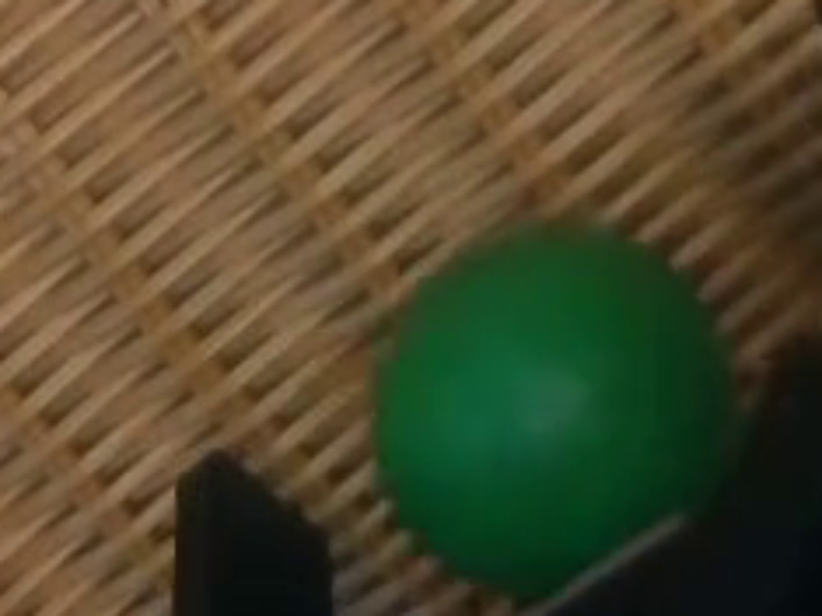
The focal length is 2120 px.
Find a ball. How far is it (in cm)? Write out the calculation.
Pixel: (547, 400)
Opposite edges: (392, 497), (704, 302)
Apparent size = √((704 - 392)² + (497 - 302)²) = 368 px
Actual size ≈ 4.4 cm
Distance = focal length · actual size / apparent size = 2120 · 4.4 / 368 = 25.3 cm
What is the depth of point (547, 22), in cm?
26.0
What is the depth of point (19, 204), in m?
0.270
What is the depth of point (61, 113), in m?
0.266
